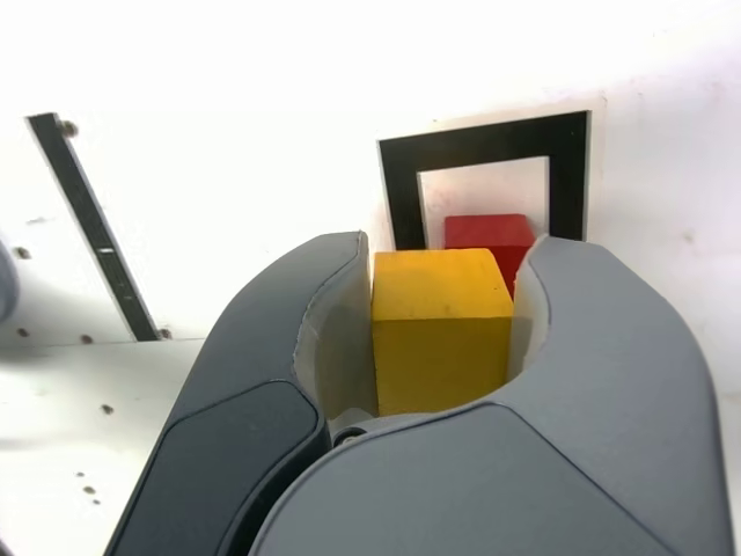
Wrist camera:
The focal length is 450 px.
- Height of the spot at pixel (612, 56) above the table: 0.0 centimeters.
